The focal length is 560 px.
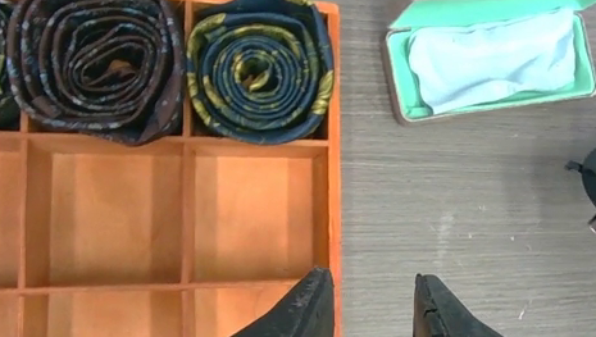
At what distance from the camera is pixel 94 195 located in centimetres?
36.3

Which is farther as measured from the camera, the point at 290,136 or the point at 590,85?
the point at 590,85

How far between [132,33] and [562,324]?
355 millimetres

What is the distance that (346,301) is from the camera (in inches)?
14.72

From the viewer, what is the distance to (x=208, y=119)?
32.3cm

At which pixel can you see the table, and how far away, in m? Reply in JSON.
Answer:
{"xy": [490, 50], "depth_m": 0.397}

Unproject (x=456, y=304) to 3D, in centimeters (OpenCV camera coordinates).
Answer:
(3.4, 2.9, 11.2)

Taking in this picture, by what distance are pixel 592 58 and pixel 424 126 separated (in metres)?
0.156

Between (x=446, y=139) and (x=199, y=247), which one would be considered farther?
(x=446, y=139)

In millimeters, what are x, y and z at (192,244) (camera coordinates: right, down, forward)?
(-64, 48, 356)

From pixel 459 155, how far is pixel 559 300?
13.5 centimetres

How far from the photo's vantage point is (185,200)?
0.348 meters

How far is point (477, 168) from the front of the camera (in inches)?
15.66

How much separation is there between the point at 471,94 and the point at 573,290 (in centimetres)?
17.0

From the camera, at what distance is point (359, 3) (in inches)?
15.98

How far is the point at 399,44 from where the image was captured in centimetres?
39.6

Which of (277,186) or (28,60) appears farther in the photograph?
(277,186)

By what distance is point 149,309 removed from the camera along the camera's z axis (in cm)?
35.7
